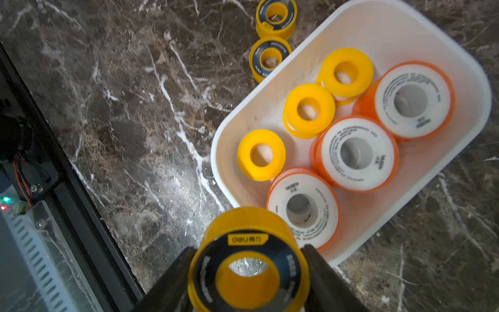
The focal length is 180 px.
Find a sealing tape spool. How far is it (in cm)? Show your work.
Position in the image: (248, 232)
Opposite edges: (192, 259), (305, 259)
Span in the image = 305 - 192 = 113 px
Real span ≈ 5.0 cm
Depth = focal length · real span / span in the image = 180 · 5.0 / 113 = 8.0 cm
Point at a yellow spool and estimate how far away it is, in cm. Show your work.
Position in the image: (262, 137)
Opposite edges: (237, 155), (285, 155)
Span in the image = 285 - 237 = 48 px
Real span ≈ 5.7 cm
Depth = focal length · real span / span in the image = 180 · 5.7 / 48 = 21.4 cm
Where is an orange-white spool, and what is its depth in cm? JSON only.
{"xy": [409, 100], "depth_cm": 17.9}
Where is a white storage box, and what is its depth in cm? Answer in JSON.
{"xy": [382, 27], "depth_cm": 18.8}
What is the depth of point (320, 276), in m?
0.070
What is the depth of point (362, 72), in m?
0.202
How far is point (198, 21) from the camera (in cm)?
26.5
